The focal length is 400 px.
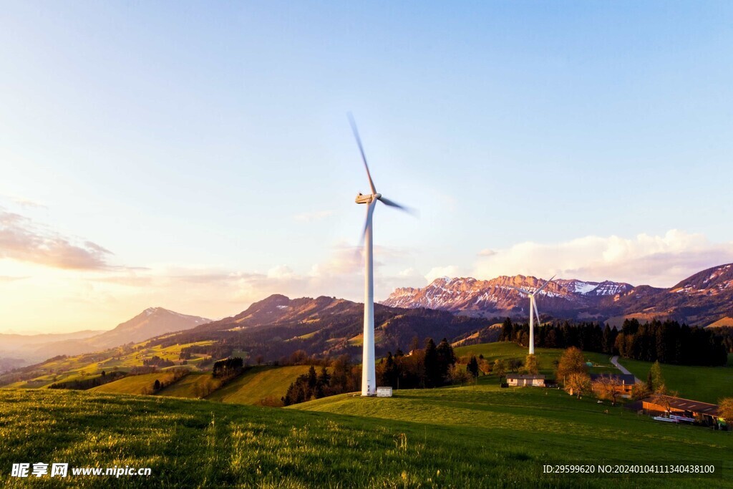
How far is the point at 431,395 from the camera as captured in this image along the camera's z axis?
77.9 m

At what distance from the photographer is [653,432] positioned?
57.5 m

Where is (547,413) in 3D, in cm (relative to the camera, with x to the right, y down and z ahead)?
(2940, 2737, 6506)

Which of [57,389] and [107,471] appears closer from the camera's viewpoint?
[107,471]

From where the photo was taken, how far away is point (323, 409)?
62.8 meters

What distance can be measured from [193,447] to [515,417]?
50584mm

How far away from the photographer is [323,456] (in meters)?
11.1

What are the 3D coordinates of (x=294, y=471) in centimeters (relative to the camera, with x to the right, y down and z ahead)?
(-176, 557, 985)

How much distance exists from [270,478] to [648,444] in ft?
169

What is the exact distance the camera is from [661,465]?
2619 centimetres

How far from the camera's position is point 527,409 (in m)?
68.0

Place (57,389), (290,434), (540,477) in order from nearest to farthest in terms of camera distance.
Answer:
(540,477) → (290,434) → (57,389)

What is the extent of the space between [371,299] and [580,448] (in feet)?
139

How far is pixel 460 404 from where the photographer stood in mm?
65000

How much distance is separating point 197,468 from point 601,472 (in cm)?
1612

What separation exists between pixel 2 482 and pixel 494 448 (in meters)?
16.2

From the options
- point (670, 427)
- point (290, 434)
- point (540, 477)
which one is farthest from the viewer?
point (670, 427)

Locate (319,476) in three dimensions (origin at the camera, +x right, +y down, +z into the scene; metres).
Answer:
(-1.12, 5.56, 9.62)

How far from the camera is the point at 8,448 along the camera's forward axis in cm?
1088

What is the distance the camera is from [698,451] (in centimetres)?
4494

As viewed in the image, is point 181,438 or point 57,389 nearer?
point 181,438

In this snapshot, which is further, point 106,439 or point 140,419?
point 140,419

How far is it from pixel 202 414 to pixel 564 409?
80178 millimetres
